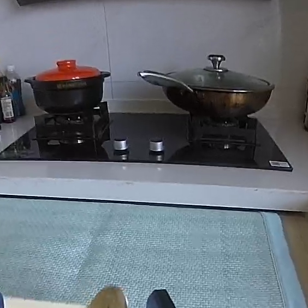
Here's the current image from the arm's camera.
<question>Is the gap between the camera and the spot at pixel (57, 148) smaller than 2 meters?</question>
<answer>Yes</answer>
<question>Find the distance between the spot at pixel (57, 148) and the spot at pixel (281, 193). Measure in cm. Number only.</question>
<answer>56.7</answer>
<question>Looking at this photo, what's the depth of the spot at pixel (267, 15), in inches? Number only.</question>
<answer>42.1</answer>
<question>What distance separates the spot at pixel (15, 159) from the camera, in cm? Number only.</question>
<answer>80.3</answer>
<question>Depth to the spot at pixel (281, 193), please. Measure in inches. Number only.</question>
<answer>26.3</answer>
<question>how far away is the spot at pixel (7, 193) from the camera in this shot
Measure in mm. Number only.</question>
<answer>725</answer>
